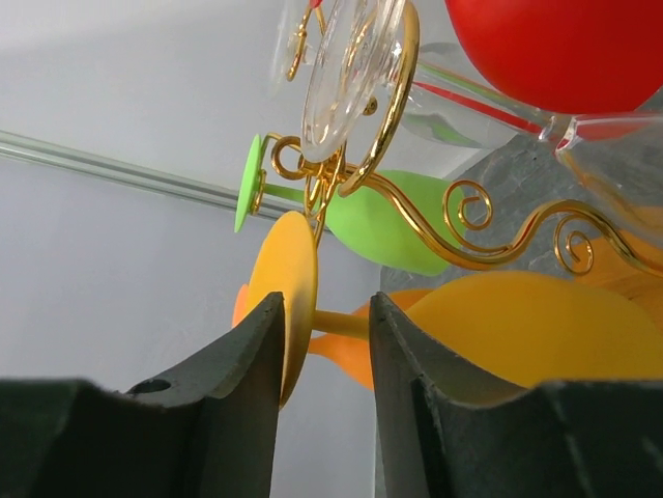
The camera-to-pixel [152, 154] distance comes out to 29.7 in.
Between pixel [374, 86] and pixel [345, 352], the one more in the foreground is pixel [374, 86].
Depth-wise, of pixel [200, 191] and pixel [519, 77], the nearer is pixel [519, 77].
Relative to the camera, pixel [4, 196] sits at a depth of 28.0 in.
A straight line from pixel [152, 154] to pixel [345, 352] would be 24.0 in long.
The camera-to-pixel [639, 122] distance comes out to 6.4 in.
